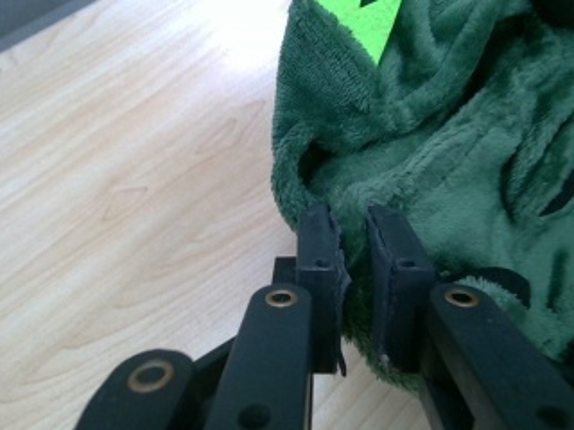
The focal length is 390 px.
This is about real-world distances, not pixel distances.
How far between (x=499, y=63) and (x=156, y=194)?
0.197 meters

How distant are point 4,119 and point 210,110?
0.479ft

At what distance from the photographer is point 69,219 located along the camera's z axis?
24.1 centimetres

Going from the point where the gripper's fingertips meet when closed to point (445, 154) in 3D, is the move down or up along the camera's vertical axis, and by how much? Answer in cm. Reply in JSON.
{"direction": "up", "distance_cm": 2.3}

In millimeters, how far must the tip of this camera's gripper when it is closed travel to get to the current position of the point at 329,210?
19

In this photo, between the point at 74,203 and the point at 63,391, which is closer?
the point at 63,391

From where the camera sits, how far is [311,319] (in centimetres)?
6.6

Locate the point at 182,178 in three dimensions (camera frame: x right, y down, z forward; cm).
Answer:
(-6.6, -2.3, 24.9)

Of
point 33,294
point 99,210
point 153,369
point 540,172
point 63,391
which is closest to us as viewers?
point 153,369

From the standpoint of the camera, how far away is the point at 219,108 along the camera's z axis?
27.4 centimetres

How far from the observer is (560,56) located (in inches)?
4.31

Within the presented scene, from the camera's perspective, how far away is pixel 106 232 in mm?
236

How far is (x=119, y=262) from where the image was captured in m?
0.226

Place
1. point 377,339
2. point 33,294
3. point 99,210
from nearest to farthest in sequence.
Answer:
point 377,339 < point 33,294 < point 99,210

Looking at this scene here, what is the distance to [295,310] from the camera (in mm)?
67

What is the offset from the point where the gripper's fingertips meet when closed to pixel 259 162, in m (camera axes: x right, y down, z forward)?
(-0.033, -0.041, 0.138)

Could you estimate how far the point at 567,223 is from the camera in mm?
113

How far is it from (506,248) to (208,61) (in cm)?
25.9

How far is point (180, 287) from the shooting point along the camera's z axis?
217 millimetres

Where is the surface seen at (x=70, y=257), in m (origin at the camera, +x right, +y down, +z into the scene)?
(-0.124, 0.024, 0.230)

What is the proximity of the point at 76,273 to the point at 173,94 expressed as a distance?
0.452ft

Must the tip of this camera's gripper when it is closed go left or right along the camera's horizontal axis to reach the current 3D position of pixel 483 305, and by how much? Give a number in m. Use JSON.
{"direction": "right", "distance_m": 0.018}

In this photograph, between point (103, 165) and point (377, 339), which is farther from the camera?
point (103, 165)

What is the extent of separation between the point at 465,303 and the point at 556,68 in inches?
3.44

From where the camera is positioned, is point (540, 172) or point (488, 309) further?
point (540, 172)

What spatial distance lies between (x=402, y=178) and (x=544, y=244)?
5.0 cm

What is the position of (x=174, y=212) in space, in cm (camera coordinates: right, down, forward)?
(-6.7, -0.2, 23.9)
